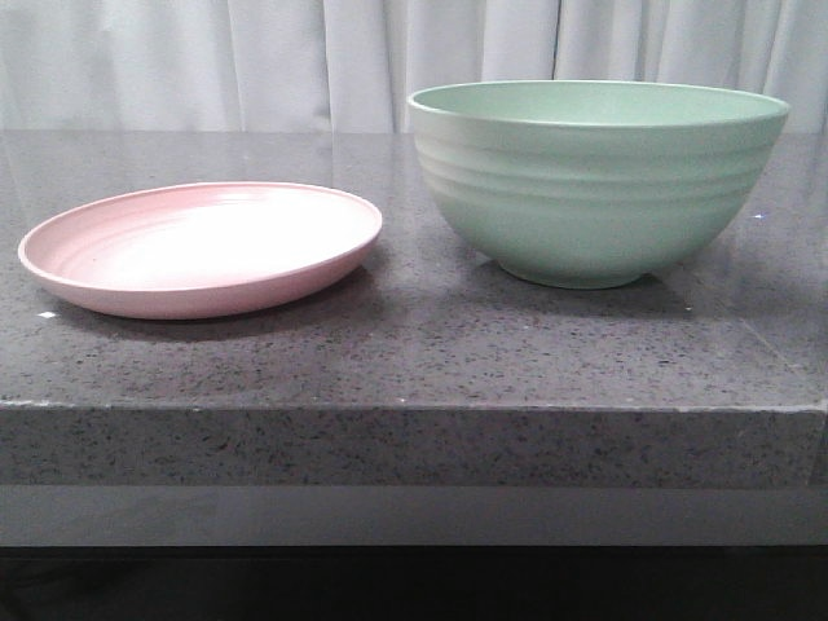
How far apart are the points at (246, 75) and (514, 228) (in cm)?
62.1
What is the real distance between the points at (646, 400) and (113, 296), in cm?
23.3
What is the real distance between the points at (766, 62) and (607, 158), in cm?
69.3
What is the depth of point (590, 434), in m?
0.254
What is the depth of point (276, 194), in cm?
45.8
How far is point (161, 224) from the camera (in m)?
0.437
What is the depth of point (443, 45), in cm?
79.8
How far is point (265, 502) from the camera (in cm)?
29.2
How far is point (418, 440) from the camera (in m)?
0.255
